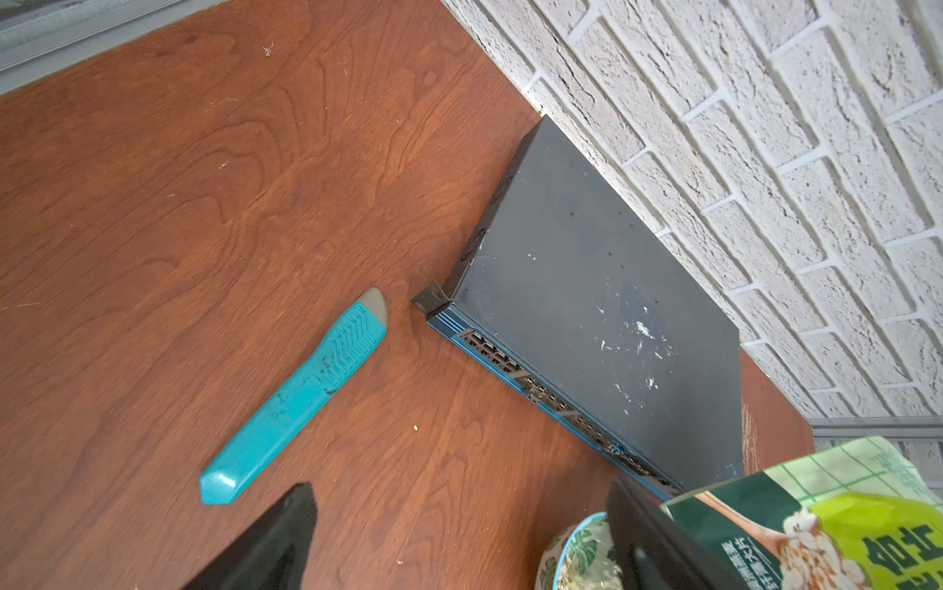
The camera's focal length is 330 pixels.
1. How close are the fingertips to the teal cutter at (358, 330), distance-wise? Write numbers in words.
Seven inches.
